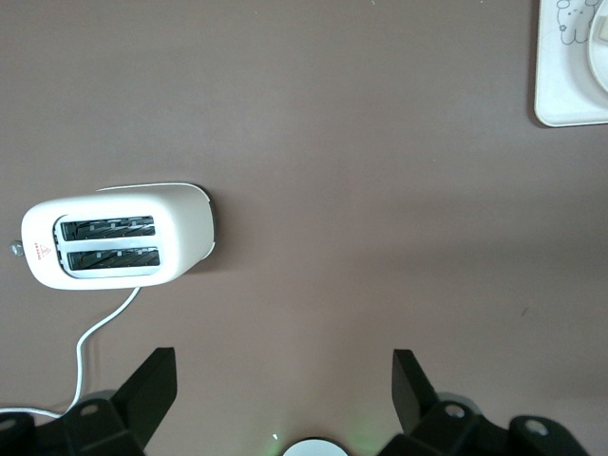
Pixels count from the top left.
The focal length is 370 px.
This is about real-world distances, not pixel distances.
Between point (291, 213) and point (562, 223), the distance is 0.46 m.
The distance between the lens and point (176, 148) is 0.62 m.
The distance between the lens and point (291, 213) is 0.63 m.
